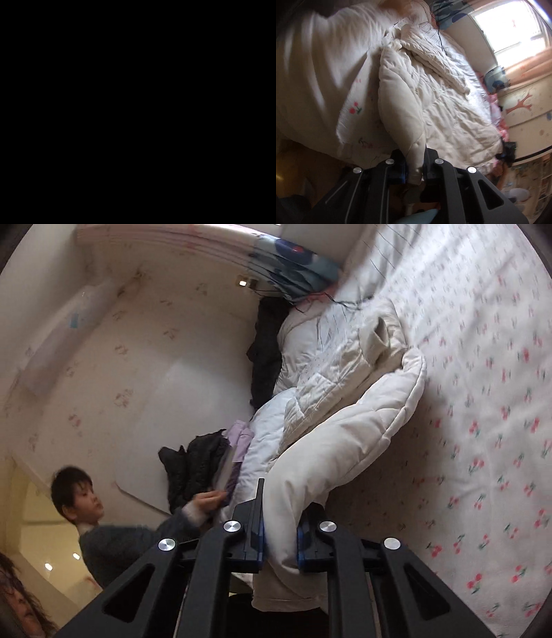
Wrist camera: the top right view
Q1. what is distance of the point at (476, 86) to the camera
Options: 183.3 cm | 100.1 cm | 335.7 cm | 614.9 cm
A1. 100.1 cm

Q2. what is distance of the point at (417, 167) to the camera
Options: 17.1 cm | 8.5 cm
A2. 8.5 cm

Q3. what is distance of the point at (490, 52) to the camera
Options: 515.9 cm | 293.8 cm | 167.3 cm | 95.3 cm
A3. 95.3 cm

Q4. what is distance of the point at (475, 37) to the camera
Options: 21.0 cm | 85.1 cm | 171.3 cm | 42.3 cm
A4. 85.1 cm

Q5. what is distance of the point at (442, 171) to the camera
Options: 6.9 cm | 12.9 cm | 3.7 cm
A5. 6.9 cm

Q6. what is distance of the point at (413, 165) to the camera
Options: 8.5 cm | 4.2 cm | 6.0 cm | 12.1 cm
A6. 8.5 cm

